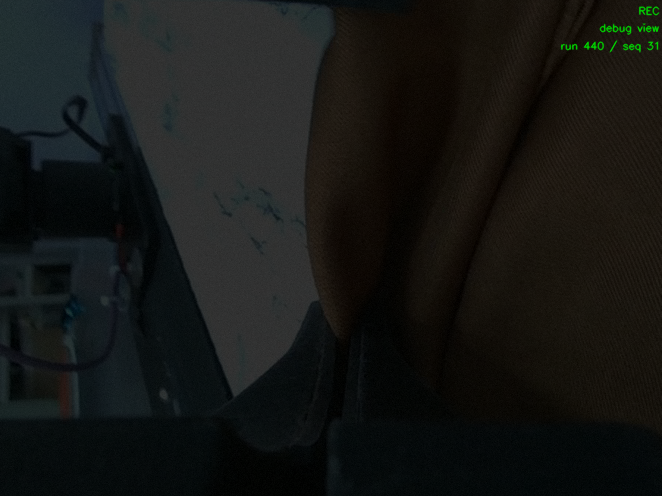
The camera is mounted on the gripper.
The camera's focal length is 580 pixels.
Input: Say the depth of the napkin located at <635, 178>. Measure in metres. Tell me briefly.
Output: The camera sees the napkin located at <635, 178> at a depth of 0.095 m.
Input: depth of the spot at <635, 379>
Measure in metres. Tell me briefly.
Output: From the lens, the spot at <635, 379> is about 0.097 m away.
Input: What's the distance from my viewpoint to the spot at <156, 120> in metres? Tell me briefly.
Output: The camera sees the spot at <156, 120> at a depth of 0.414 m.
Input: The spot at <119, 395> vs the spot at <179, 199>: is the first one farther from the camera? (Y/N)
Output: Y.
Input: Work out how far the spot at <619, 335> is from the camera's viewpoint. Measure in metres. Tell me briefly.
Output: The spot at <619, 335> has a depth from the camera of 0.099 m.
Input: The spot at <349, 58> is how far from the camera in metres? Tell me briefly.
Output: From where the picture was taken, the spot at <349, 58> is about 0.114 m away.
